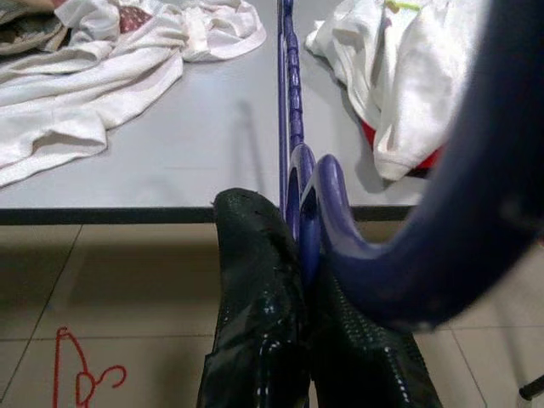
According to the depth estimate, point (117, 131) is 290 mm from the camera.
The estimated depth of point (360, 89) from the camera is 332 mm.
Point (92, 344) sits 865 mm from the camera.
